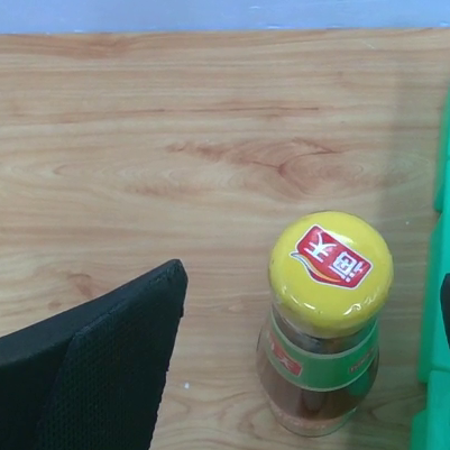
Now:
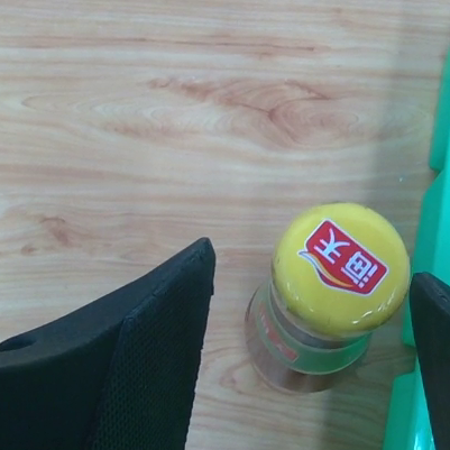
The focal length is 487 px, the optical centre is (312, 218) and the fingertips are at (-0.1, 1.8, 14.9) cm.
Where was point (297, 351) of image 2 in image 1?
[301, 362]
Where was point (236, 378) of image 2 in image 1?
[254, 423]
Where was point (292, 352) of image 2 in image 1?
[296, 365]
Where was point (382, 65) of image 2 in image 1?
[383, 119]
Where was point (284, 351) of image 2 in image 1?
[289, 366]
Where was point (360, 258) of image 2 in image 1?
[346, 257]
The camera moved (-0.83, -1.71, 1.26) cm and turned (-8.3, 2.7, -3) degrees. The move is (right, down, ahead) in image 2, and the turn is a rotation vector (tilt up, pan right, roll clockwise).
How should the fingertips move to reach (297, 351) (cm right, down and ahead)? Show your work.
In image 1: (301, 362)
Lens distortion: small
Corrected for the turn = (301, 362) rotated by (8.3, -2.7, 3) degrees = (273, 287)
Parallax in y = 287 - 351 = -64 px
Pixels from centre = 287 - 218 = 69 px
Depth = (focal length * move down - pixels from centre * move ahead) / parallax = (487 * (-1.71) - 69 * 1.26) / (-64) = (-832.77 - 86.94) / (-64) = -919.71 / (-64) = 14.4 cm
Right of the camera = (x - centre x) * depth / focal length = (297 - 312) * 14.4 / 487 = -0.4 cm
Down from the camera = (y - centre y) * depth / focal length = (351 - 218) * 14.4 / 487 = 3.9 cm
Offset = (right, down, depth) - fingertips = (-0.4, 3.9, 14.4) - (-0.1, 1.8, 14.9) = (-0.3, 2.1, -0.5) cm
Between the fingers? yes
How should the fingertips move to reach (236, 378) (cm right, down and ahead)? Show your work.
In image 1: (254, 423)
Lens distortion: small
Corrected for the turn = (254, 423) rotated by (8.3, -2.7, 3) degrees = (225, 342)
Parallax in y = 342 - 378 = -36 px
Pixels from centre = 342 - 218 = 124 px
Depth = (focal length * move down - pixels from centre * move ahead) / parallax = (487 * (-1.71) - 124 * 1.26) / (-36) = (-832.77 - 156.24) / (-36) = -989.01 / (-36) = 27.5 cm
Right of the camera = (x - centre x) * depth / focal length = (236 - 312) * 27.5 / 487 = -4.3 cm
Down from the camera = (y - centre y) * depth / focal length = (378 - 218) * 27.5 / 487 = 9.0 cm
Offset = (right, down, depth) - fingertips = (-4.3, 9.0, 27.5) - (-0.1, 1.8, 14.9) = (-4.2, 7.2, 12.6) cm
Between the fingers? no
